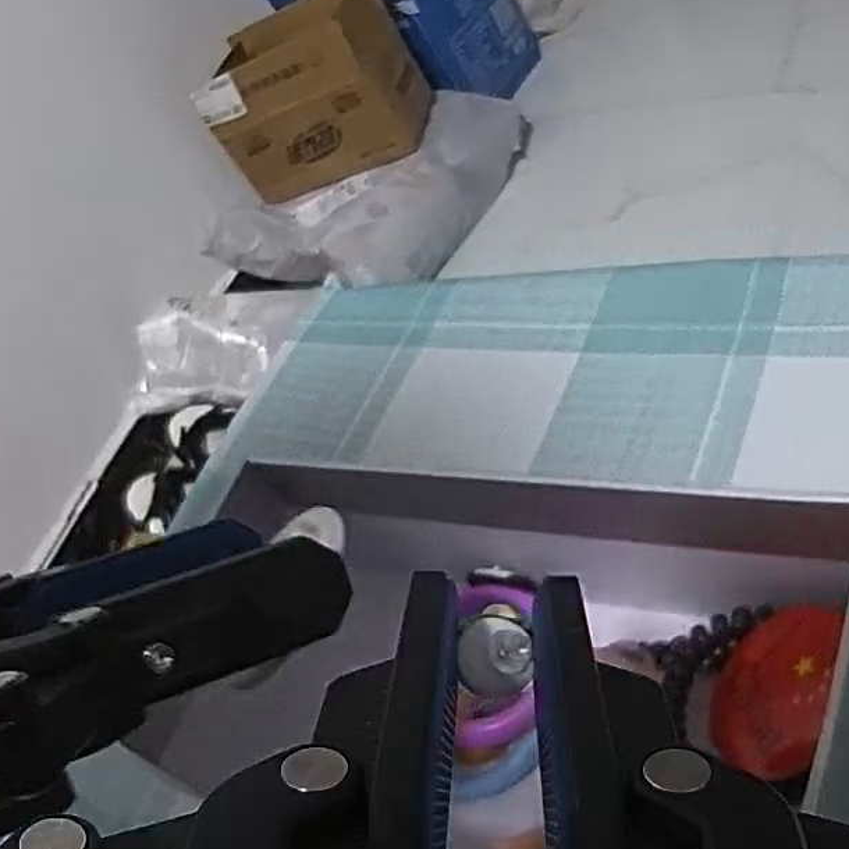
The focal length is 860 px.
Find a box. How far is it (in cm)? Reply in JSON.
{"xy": [318, 92], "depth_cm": 109.0}
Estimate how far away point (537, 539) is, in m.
0.220
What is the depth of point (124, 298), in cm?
112.7
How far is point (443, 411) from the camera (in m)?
0.325
